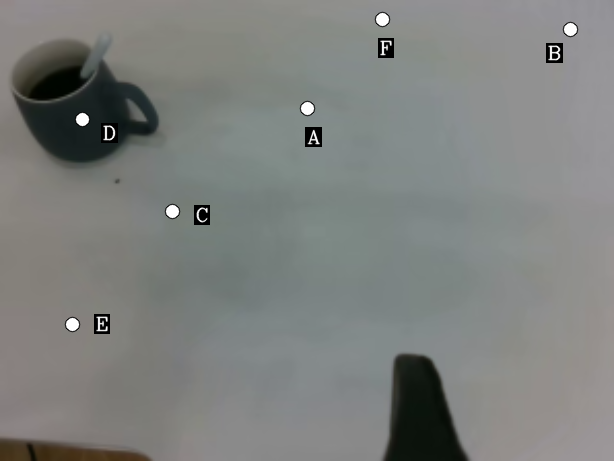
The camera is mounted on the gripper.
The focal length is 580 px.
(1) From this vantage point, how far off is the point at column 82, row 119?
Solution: 539 millimetres
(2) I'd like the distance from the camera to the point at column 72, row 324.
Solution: 494 millimetres
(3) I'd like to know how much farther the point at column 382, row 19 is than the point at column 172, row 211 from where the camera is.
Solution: 132 millimetres
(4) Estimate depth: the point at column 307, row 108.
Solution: 613 millimetres
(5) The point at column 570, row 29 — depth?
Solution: 673 millimetres
